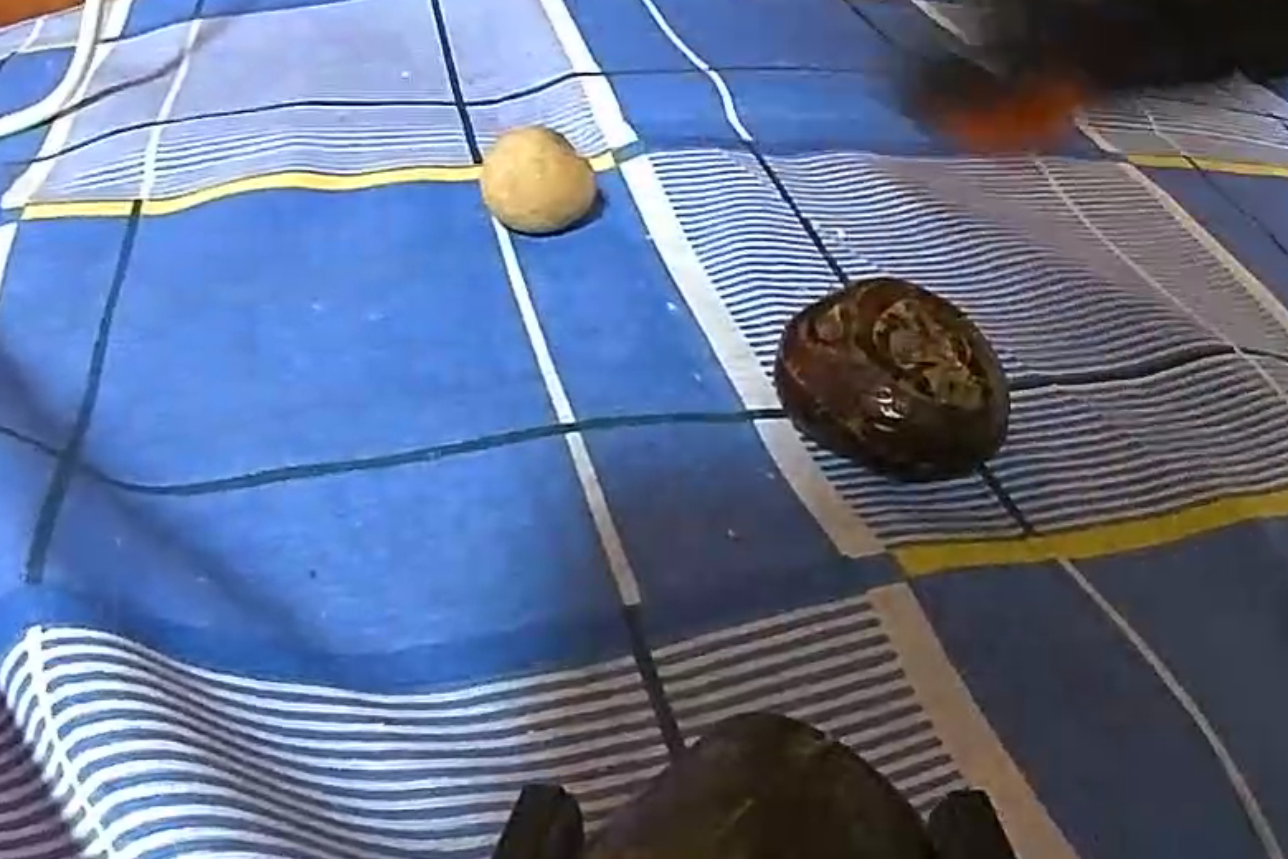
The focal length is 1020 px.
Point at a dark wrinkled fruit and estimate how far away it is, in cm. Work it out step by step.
Location: (892, 380)
Endpoints: (784, 328), (1007, 428)
Span in the image = √((1007 − 784)² + (428 − 328)²) = 244 px
Actual span ≈ 4.6 cm
Distance = focal length × actual span ÷ span in the image = 1020 × 4.6 ÷ 244 = 19.2 cm
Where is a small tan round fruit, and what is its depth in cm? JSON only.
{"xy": [537, 177], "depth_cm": 22.0}
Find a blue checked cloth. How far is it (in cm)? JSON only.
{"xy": [296, 385], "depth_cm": 18.3}
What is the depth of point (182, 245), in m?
0.209
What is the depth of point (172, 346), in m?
0.185
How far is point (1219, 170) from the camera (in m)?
0.330
